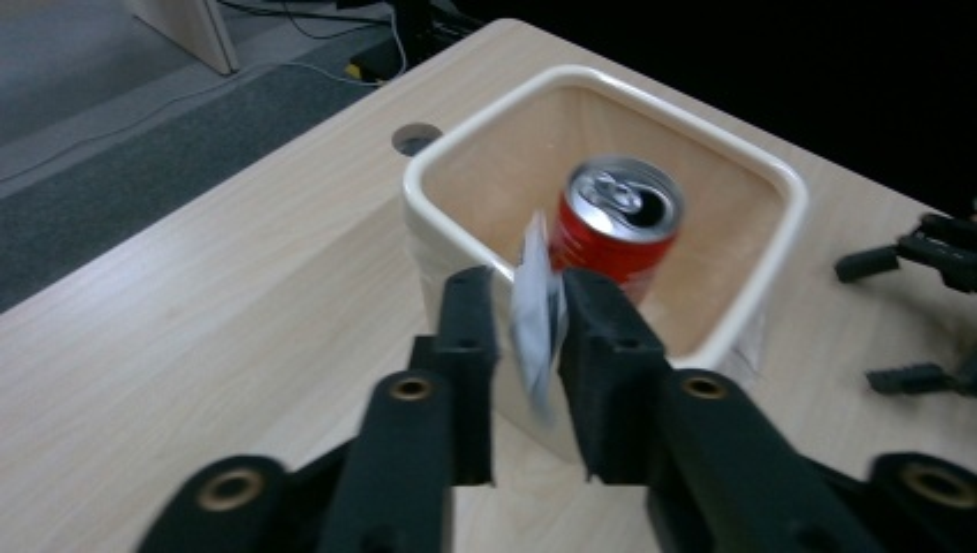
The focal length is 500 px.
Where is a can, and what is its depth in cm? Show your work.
Position in the image: (623, 203)
Edges: (560, 198), (668, 244)
Size in the image = √((668 − 560)² + (244 − 198)²) = 117 px
True size ≈ 5.1 cm
Depth = focal length × true size ÷ size in the image = 500 × 5.1 ÷ 117 = 21.8 cm
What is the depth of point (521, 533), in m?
0.282
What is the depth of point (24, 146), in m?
1.322
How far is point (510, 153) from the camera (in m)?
0.293
